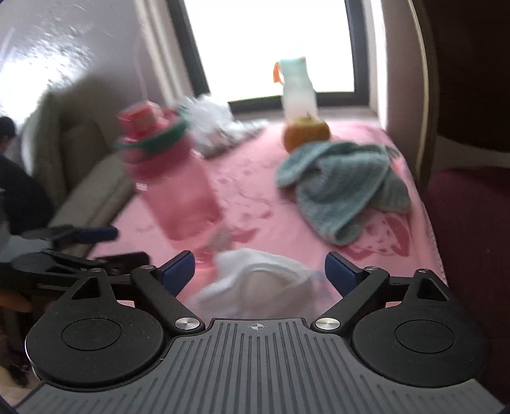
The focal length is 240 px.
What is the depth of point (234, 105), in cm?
62.7
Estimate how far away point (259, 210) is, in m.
0.326
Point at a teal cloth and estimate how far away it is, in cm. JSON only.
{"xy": [344, 188], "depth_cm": 26.7}
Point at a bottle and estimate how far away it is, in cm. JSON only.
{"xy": [171, 184], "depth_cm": 19.6}
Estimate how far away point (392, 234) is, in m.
0.248
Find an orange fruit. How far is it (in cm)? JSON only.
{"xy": [306, 133], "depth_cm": 36.1}
